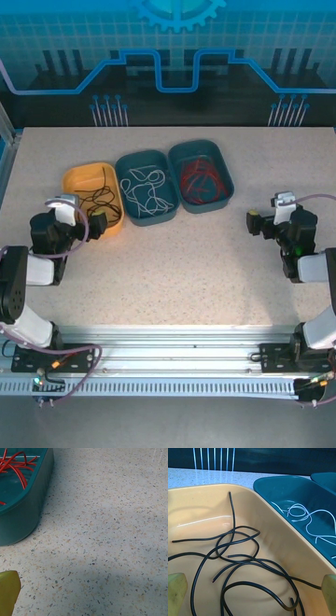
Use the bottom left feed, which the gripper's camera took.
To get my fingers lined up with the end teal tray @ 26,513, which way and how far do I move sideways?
Relative to the jaws, the side-to-side position of the end teal tray @ 26,513 is 7.9 cm to the left.
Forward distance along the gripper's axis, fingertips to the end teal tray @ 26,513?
Measured along the approach axis, the fingertips are short of the end teal tray @ 26,513 by 9.1 cm.
